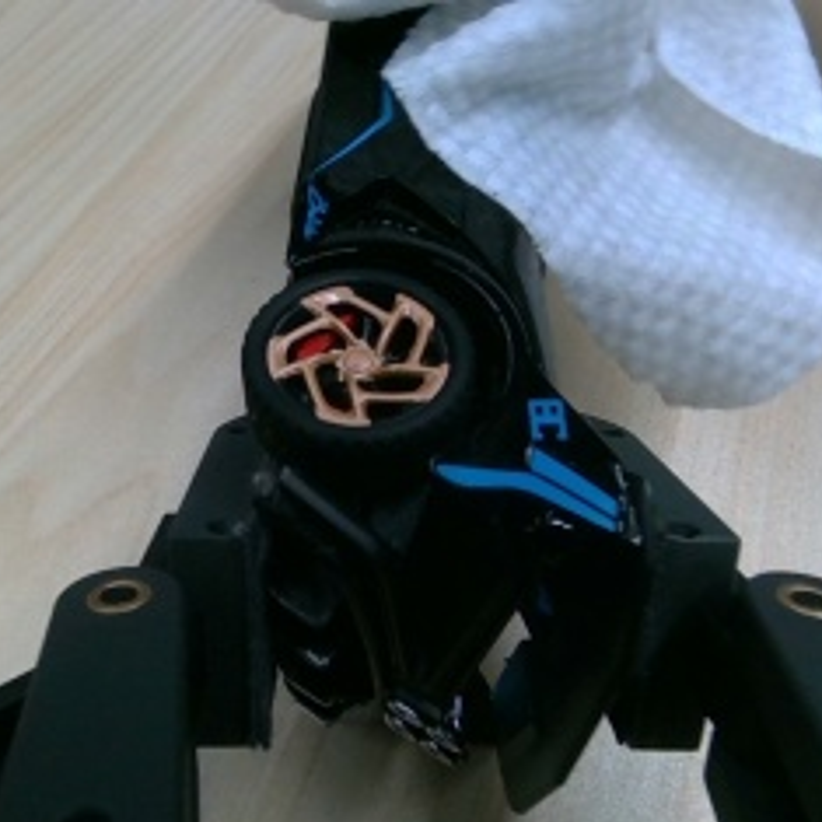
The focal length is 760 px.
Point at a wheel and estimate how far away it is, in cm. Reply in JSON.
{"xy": [358, 348], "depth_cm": 8.3}
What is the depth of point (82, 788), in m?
0.047
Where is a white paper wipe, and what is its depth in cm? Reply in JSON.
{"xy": [631, 113], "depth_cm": 10.2}
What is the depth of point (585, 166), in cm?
9.0
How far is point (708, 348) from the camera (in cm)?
10.0
